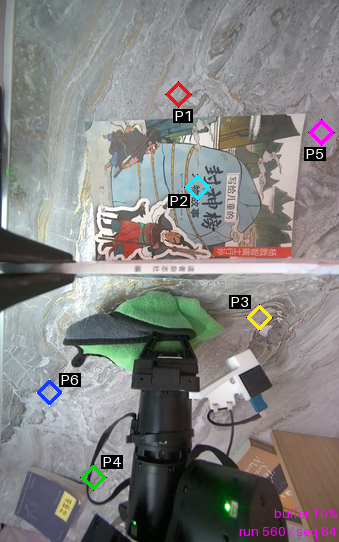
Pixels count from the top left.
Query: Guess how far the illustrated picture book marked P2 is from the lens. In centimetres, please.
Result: Maybe 24.7 cm.
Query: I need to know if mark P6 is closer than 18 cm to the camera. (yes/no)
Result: no
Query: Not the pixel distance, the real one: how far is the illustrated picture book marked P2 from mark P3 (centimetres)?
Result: Roughly 20.7 cm.
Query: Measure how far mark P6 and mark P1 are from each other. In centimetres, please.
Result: Best guess: 51.2 cm.
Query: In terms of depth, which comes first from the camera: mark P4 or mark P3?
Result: Mark P3 is closer.
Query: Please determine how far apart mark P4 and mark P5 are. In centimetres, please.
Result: I'd say 73.0 cm.
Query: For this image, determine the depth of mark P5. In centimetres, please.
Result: I'd say 22.1 cm.
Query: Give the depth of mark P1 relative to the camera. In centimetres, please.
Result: The camera is 22.2 cm from mark P1.
